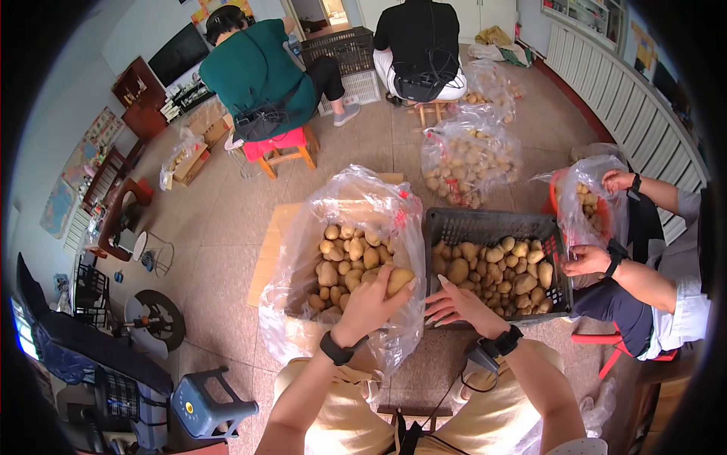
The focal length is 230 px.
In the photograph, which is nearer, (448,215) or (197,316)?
(448,215)

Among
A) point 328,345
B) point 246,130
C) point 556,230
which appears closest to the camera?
point 328,345

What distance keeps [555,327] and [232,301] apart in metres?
1.47

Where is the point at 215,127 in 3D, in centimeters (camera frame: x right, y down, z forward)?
(-129.4, -99.6, 158.5)

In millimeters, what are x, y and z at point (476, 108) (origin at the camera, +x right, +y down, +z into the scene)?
(681, -780, 1106)

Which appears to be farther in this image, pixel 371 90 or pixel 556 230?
pixel 371 90

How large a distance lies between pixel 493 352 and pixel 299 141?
1.10 meters

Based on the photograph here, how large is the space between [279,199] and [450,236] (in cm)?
89.1

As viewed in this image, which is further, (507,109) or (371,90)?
(371,90)

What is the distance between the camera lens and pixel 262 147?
3.446ft

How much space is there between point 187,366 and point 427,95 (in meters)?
1.82

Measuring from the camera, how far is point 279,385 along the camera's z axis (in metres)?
0.36

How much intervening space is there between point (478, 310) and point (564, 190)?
23.38 inches

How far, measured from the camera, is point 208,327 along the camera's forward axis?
941 mm

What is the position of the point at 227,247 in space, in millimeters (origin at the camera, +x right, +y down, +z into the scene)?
(-747, 44, 1142)

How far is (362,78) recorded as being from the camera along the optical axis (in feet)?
4.21

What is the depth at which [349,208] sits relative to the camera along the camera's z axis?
0.76m

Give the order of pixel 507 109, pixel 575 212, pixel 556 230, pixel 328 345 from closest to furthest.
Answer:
1. pixel 328 345
2. pixel 575 212
3. pixel 556 230
4. pixel 507 109

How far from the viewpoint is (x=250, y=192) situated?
129.0 cm

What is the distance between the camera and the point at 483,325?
316mm

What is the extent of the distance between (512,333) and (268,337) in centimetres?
59.0

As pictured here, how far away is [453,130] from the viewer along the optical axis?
40.43 inches

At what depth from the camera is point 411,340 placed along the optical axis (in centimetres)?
51.5
